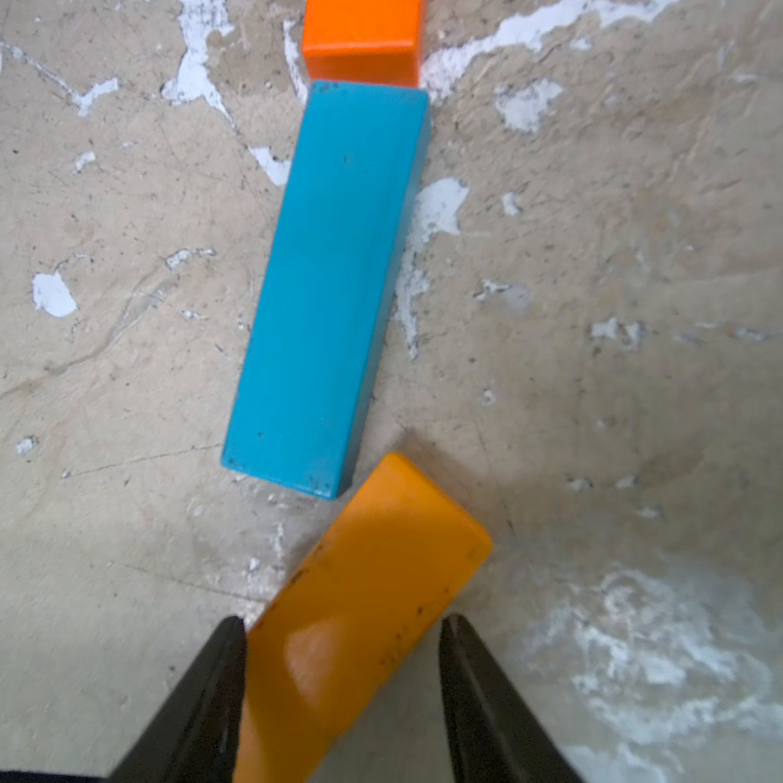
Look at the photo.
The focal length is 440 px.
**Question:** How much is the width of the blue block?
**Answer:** I'd estimate 3.0 cm.

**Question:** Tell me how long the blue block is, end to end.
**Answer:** About 9.0 cm, I think.

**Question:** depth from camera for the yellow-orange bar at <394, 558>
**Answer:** Its depth is about 9.4 cm.

